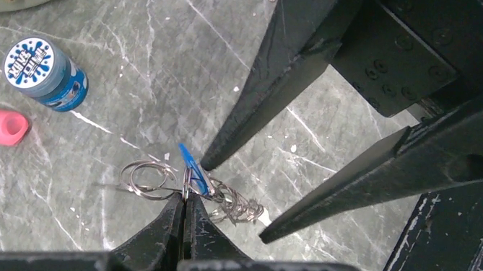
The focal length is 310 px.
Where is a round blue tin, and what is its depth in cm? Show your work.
Pixel: (42, 73)
Opposite edges: (29, 96), (63, 53)
Apparent size = sqrt((63 - 29)^2 + (96 - 53)^2) = 55 px
Actual size: about 5.9 cm
Depth = focal length * actual size / apparent size = 310 * 5.9 / 55 = 33.3 cm
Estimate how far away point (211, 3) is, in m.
0.39
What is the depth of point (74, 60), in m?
0.40
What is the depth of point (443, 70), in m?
0.10
